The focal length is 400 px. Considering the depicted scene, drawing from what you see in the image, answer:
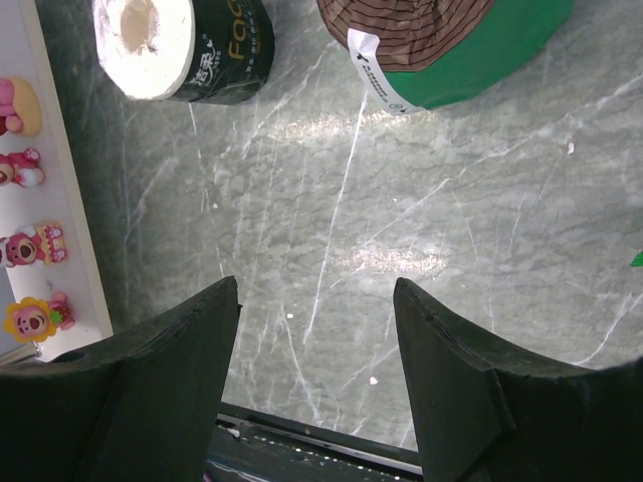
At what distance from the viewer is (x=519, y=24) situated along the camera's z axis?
0.635 ft

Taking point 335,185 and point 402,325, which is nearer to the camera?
point 402,325

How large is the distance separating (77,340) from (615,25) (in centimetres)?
63.1

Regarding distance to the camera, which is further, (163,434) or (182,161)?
(182,161)

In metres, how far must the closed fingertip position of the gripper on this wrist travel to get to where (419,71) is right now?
0.116

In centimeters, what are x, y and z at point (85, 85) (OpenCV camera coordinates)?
(-29.7, -18.7, 47.7)

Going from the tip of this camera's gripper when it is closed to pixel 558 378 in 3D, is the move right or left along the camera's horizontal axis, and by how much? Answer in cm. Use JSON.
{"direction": "right", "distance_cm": 3.0}

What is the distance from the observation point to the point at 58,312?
0.474 meters

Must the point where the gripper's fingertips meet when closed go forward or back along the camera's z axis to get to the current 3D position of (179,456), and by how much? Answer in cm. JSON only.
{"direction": "back", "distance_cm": 5.7}

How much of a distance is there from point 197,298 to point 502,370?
0.088m

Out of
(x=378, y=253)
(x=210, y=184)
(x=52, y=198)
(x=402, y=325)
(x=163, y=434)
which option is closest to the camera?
(x=163, y=434)

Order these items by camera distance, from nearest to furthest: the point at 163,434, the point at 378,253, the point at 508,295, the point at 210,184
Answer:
1. the point at 163,434
2. the point at 508,295
3. the point at 378,253
4. the point at 210,184

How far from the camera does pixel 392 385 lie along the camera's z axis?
38.0 cm

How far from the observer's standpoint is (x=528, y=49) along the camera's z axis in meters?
0.232

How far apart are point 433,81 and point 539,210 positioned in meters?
0.140

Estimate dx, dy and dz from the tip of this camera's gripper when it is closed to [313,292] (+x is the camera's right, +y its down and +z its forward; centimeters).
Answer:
(-1.0, 3.5, 24.6)

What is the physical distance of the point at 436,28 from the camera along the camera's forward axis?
17.9cm

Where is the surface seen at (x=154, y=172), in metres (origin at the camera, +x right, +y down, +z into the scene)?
(-0.204, -0.078, 0.459)

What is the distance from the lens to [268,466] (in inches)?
19.54

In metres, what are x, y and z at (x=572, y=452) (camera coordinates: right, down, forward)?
(0.028, 0.025, 0.045)

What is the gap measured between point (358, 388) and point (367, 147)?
239 mm

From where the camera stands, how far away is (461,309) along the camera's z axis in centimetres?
32.9

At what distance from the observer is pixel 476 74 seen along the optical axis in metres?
0.220

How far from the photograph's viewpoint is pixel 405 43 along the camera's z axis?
0.608ft

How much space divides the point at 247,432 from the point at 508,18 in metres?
0.509

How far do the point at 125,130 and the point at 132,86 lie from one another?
19.2cm

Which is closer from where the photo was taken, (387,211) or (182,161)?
(387,211)
